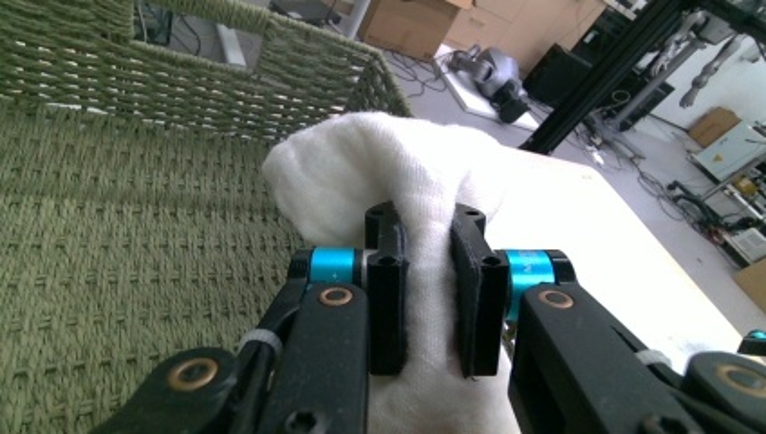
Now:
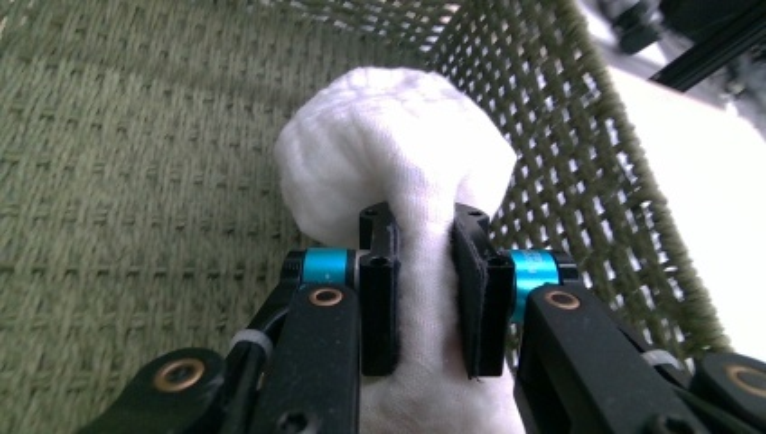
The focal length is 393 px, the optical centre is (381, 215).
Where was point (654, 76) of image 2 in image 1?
[529, 139]
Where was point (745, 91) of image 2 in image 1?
[603, 142]
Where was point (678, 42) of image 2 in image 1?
[543, 110]
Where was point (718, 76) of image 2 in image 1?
[582, 133]
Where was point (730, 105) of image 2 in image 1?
[596, 155]
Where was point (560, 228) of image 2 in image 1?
hidden
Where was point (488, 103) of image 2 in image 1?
hidden
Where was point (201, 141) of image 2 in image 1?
[133, 246]
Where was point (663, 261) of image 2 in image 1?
hidden
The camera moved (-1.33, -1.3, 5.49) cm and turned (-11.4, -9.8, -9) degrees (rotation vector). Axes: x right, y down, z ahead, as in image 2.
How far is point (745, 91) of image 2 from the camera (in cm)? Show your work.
In image 1: (603, 142)
Lens distortion: small
Without the rotation = (603, 142) rotated by (11.4, 9.8, 9) degrees = (736, 91)
Parallax in x = 736 - 745 = -9 px, too small to triangulate
Depth: about 276.0 cm
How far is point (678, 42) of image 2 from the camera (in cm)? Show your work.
In image 1: (543, 110)
Lens distortion: small
Without the rotation = (543, 110) rotated by (11.4, 9.8, 9) degrees = (670, 43)
Parallax in x = 670 - 678 = -8 px, too small to triangulate
Depth: about 252.9 cm
